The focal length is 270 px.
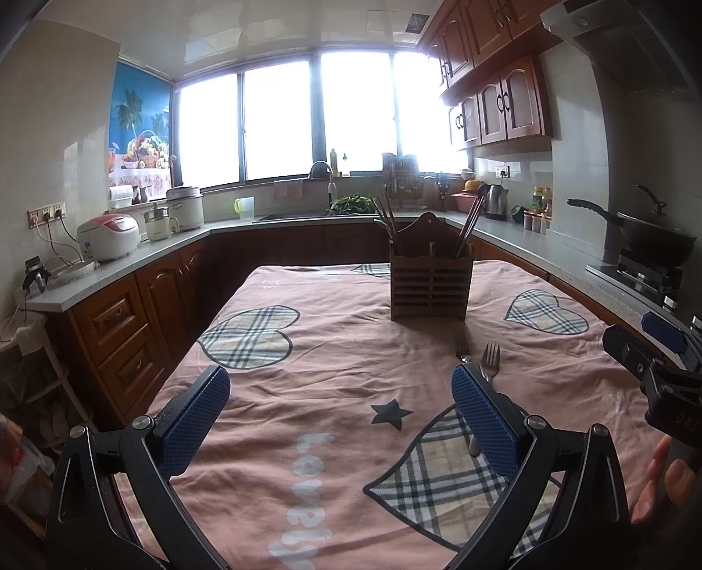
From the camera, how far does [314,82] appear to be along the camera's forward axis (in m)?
1.82

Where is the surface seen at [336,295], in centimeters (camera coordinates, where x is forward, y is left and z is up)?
(58.9, 0.2, -1.7)

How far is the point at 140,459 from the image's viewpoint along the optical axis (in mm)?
45

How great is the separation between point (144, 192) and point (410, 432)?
2165mm

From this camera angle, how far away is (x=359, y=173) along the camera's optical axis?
6.609ft

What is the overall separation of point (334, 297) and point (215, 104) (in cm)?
240.8

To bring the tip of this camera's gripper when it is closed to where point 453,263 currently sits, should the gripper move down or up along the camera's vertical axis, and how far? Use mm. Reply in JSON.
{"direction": "up", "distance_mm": 76}

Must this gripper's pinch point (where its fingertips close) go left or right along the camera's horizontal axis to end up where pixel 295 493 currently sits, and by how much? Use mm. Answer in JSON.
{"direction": "left", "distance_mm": 37}

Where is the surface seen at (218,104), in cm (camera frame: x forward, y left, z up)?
(187.6, 108.4, 167.0)

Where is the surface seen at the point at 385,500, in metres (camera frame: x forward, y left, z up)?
(0.174, -0.040, -0.179)

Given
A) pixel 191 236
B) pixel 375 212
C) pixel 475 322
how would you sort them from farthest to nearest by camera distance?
pixel 375 212, pixel 191 236, pixel 475 322

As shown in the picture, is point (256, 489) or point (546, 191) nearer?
point (256, 489)

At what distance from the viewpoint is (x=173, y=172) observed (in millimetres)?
2027

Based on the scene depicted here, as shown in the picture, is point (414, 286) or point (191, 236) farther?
point (191, 236)

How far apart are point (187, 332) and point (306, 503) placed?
1.35 m

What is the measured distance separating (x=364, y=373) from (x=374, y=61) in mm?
2537

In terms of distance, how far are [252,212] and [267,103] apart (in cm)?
106.1

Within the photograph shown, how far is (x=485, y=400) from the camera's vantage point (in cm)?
7.8

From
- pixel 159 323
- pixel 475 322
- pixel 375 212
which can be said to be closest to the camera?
pixel 475 322

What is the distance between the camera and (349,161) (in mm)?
2068

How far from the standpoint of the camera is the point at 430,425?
9.88 inches

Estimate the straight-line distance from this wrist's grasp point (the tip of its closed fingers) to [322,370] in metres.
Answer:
0.23

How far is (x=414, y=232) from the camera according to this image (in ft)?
1.58

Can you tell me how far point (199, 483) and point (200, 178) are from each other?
255.6 cm

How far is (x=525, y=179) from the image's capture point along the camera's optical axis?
1297mm

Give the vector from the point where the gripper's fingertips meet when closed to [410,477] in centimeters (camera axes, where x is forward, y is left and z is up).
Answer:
(6.4, -6.5, -13.6)
